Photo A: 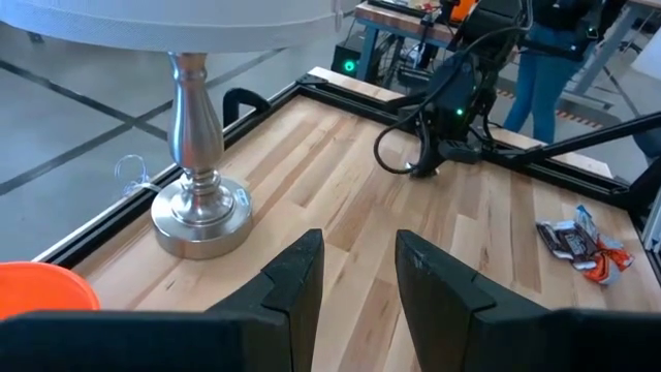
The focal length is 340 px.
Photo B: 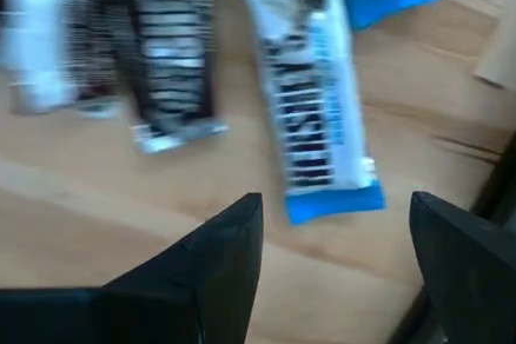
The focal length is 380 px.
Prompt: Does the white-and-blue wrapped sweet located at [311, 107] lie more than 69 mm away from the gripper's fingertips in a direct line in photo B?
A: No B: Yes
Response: A

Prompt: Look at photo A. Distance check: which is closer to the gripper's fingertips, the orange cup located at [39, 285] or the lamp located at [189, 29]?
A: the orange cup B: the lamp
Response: B

